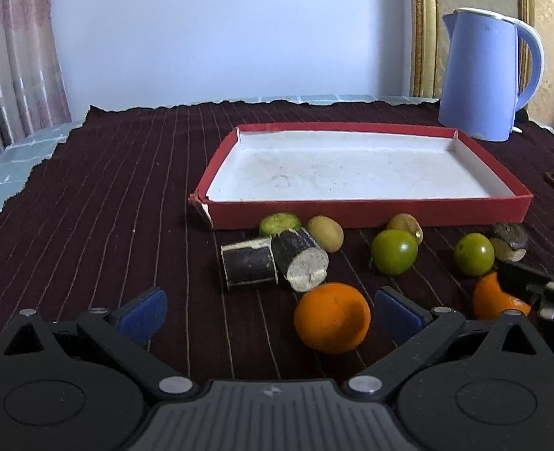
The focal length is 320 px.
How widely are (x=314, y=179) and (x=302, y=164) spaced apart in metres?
0.040

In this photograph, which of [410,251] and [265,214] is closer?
[410,251]

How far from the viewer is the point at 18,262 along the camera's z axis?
0.241m

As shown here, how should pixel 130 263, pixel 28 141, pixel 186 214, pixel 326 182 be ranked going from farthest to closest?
pixel 28 141
pixel 326 182
pixel 186 214
pixel 130 263

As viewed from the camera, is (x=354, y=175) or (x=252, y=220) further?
(x=354, y=175)

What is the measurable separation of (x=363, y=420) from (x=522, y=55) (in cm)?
107.3

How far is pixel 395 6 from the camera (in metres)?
0.738

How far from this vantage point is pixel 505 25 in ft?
1.196

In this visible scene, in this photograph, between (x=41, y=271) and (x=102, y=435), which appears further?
(x=41, y=271)

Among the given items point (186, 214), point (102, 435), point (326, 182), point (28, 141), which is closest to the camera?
point (102, 435)

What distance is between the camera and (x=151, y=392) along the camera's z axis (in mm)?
58

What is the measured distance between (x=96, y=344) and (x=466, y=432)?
88 millimetres

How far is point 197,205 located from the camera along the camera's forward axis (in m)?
0.262

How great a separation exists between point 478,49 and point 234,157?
1.470 ft

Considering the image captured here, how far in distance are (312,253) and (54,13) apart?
1286 mm

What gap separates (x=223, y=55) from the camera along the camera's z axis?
879 millimetres

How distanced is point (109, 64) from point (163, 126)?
620 mm

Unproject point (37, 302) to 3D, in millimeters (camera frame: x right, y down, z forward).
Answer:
(-191, 64, 201)

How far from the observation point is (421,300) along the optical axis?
204 millimetres

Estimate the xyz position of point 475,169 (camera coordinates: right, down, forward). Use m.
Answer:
(0.252, -0.069, 0.350)

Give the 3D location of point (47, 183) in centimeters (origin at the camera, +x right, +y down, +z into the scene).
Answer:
(-33.7, -5.9, 38.5)

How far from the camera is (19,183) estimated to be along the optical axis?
405 millimetres

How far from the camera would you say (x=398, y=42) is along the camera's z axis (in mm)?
801
